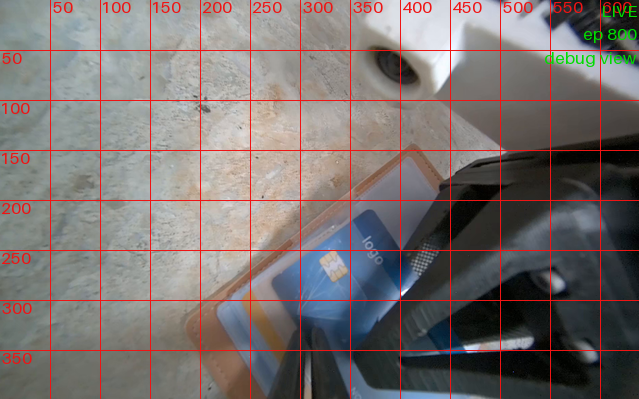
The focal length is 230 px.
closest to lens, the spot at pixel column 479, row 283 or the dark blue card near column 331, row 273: spot at pixel column 479, row 283
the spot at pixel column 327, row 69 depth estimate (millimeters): 171
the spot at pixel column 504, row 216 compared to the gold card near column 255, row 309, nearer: spot at pixel column 504, row 216
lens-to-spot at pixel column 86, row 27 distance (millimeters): 105
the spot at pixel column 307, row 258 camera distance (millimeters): 100
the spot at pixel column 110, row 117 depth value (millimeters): 98
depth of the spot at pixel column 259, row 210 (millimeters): 117
